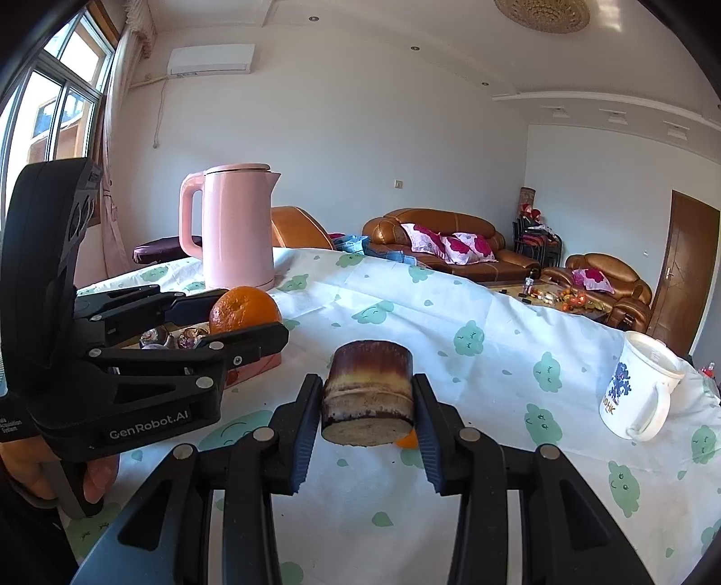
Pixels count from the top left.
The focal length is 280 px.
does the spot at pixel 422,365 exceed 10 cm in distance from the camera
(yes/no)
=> Yes.
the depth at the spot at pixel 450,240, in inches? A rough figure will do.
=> 105 in.
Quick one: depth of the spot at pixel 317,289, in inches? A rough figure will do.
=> 19 in.
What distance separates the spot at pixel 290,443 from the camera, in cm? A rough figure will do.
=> 7 cm.
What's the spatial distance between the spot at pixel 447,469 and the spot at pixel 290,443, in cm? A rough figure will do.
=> 5 cm.
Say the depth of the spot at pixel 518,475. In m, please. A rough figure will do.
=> 0.06 m.
